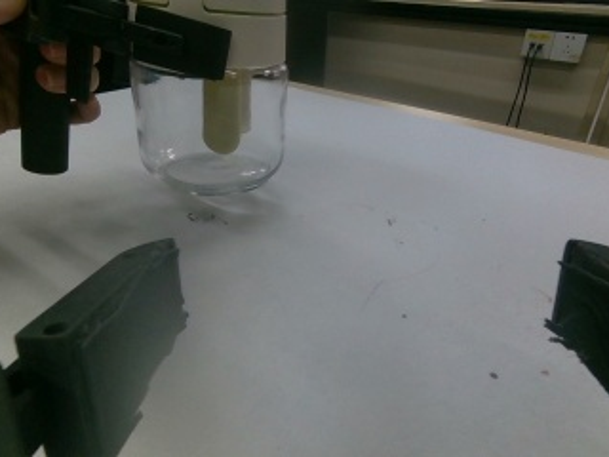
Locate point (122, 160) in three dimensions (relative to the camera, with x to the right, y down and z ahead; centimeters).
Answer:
(-15.4, -5.8, 36.1)

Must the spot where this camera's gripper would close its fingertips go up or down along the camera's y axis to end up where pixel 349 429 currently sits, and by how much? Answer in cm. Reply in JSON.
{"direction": "down", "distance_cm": 6.6}

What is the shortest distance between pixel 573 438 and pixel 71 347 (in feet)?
0.54

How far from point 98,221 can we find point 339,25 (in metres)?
1.56

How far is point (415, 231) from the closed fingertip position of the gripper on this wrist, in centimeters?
15.7

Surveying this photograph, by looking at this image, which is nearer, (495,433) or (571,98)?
(495,433)

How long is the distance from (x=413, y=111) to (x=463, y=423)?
0.48 m

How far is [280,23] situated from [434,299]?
0.531 ft

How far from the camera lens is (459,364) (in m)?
0.17

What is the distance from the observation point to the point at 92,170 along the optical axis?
0.34 meters

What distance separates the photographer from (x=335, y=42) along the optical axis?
1641 mm

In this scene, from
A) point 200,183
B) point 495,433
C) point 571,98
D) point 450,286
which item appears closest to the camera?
point 495,433

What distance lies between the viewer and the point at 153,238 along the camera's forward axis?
0.846 feet

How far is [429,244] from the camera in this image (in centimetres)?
24.6

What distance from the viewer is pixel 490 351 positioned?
176 mm

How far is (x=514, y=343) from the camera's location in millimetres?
178

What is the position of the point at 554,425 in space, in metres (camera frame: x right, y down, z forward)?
(0.092, 0.072, 0.145)

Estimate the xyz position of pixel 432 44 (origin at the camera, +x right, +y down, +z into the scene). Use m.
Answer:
(0.453, -0.647, 1.425)

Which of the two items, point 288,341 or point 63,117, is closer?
point 288,341

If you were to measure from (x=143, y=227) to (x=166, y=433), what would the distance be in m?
0.15

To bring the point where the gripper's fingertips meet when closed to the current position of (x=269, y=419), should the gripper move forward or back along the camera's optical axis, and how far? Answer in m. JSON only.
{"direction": "forward", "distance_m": 0.042}

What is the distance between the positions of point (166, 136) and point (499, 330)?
193 mm

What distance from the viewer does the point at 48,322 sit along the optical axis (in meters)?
0.06

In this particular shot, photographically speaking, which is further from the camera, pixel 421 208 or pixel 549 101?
pixel 549 101

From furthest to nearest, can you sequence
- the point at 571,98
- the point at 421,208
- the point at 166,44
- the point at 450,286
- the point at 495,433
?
the point at 571,98 > the point at 421,208 > the point at 450,286 > the point at 166,44 > the point at 495,433

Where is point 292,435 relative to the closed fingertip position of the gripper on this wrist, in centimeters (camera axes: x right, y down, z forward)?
(-2.0, 6.7, 3.6)

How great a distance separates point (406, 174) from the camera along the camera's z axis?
33.1 centimetres
